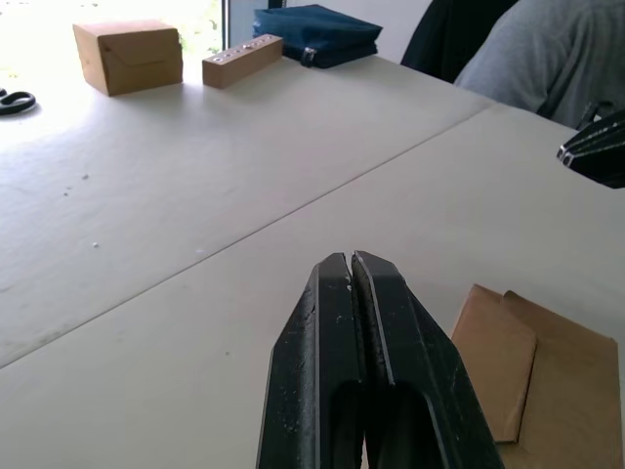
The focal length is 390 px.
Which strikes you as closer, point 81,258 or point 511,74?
point 81,258

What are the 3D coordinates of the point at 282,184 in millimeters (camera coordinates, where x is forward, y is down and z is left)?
(367, -46, 28)

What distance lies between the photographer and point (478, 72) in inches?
28.37

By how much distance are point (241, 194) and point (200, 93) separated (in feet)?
0.75

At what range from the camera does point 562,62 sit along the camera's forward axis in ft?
2.22

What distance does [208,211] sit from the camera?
32.3 cm

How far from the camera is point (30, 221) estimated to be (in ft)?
0.92

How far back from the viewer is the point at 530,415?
16.3 centimetres

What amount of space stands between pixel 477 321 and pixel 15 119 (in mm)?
472

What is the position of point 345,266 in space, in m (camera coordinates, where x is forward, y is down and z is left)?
(0.085, 0.007, -0.007)

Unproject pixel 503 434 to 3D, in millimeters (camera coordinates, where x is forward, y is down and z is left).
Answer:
(156, 82, -78)

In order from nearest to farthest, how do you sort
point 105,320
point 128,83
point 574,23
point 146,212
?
point 105,320, point 146,212, point 128,83, point 574,23

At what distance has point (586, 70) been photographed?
0.68m

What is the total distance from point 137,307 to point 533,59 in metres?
0.75

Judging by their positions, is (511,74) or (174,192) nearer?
(174,192)

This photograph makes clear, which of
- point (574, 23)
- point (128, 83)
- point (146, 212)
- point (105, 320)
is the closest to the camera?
point (105, 320)

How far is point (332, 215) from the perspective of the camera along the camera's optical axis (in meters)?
0.34

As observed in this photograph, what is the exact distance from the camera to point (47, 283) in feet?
0.78

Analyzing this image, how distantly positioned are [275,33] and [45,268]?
1.730 ft

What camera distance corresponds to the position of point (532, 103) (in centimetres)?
70.0

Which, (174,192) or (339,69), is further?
(339,69)

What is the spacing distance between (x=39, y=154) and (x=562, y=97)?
828 mm
